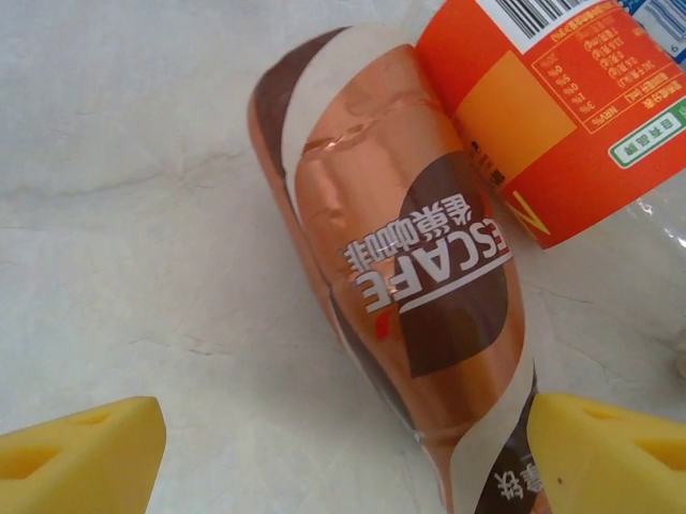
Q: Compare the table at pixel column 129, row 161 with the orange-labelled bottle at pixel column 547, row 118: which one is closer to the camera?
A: The orange-labelled bottle is closest.
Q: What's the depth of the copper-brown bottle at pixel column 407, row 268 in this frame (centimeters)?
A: It's about 10.0cm away.
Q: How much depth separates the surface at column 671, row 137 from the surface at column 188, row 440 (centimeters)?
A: 4.5cm, approximately.
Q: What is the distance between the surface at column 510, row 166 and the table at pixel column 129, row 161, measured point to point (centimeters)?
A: It's about 15.0cm.
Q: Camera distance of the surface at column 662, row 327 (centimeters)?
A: The camera is 14.7cm from the surface at column 662, row 327.
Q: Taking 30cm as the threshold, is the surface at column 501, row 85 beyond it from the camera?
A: No
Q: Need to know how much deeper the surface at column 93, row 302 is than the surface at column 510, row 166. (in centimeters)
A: It's 4.2cm farther away.
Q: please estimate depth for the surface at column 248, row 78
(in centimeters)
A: 18.4cm from the camera.
